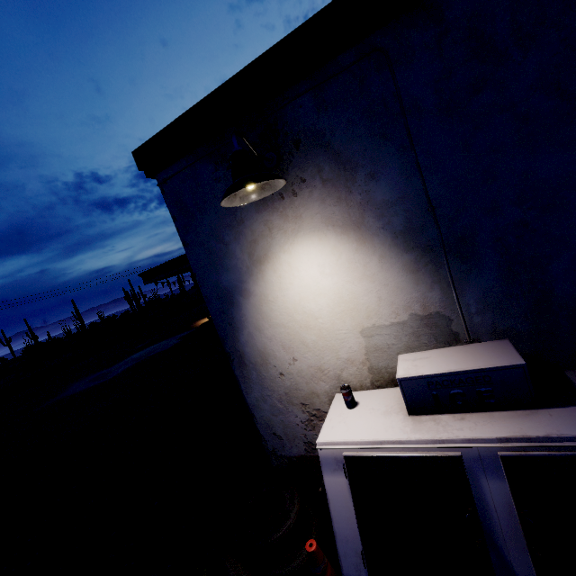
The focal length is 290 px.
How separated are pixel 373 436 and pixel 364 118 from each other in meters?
2.19

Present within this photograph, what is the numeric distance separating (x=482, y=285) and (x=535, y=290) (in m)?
0.30

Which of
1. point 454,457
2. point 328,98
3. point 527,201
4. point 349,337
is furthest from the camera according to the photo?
point 349,337

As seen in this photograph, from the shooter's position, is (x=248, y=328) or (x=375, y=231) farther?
(x=248, y=328)

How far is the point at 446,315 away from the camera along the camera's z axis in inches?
83.7

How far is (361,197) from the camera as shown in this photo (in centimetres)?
215

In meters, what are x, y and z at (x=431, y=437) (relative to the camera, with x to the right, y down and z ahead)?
(0.88, 0.92, 1.76)

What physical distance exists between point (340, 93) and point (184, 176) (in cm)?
154

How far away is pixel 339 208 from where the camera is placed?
7.30 ft

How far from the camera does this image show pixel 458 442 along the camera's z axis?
168 cm

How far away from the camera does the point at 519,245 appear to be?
6.08ft

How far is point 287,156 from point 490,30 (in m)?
1.40

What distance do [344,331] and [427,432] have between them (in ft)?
3.07

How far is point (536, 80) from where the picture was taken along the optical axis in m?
1.63

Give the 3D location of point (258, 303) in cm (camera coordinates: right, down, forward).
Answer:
(-28, 15, 273)

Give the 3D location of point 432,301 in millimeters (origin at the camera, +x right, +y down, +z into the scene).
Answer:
(1073, 104, 2139)

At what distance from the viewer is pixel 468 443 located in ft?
5.44

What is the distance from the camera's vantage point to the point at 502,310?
198cm

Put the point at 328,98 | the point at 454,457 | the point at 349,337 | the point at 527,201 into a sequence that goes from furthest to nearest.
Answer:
1. the point at 349,337
2. the point at 328,98
3. the point at 527,201
4. the point at 454,457

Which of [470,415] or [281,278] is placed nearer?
[470,415]

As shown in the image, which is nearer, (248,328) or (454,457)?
(454,457)

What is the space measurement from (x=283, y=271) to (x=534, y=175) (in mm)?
1804

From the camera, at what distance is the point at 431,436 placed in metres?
1.78
